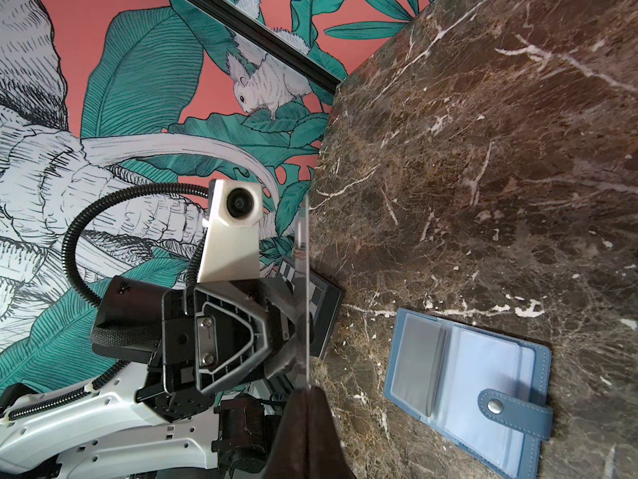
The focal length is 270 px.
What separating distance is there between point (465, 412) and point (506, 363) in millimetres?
58

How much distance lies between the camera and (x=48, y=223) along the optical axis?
51.7cm

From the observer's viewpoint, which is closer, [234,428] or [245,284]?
[245,284]

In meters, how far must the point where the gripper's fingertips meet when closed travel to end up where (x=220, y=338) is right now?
0.09

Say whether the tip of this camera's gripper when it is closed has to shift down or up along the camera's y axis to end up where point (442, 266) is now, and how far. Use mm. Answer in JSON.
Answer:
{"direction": "up", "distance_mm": 23}

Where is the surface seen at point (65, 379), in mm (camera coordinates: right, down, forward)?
(-548, 282, 539)

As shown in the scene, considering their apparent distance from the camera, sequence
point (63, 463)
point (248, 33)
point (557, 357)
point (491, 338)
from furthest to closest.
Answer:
point (248, 33)
point (63, 463)
point (491, 338)
point (557, 357)

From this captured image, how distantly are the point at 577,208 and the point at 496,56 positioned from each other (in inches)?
8.58

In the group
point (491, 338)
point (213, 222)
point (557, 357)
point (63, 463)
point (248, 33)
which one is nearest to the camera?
point (213, 222)

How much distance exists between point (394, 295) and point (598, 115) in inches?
9.96

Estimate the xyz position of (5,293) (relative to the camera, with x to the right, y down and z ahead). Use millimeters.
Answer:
(-615, 98, 488)

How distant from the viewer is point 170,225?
24.67 inches

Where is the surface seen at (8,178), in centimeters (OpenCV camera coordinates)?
(-59.7, -11.1, 48.7)

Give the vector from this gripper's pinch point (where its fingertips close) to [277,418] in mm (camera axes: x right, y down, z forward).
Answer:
(-67, 238, 360)

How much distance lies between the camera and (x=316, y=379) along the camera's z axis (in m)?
0.47

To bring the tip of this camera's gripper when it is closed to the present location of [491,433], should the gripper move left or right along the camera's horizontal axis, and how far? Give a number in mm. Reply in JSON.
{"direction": "right", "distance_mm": 153}

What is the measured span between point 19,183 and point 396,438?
0.77 meters

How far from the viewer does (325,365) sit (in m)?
0.46

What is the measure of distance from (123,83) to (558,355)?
0.82 m

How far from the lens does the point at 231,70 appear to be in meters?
0.69

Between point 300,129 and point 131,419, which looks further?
point 300,129

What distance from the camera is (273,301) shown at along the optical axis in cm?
16.8

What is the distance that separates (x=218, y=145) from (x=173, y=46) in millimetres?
222

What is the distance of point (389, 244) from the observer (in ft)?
1.36

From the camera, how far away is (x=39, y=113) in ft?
1.66

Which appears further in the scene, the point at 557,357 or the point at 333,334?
the point at 333,334

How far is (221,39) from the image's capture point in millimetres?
672
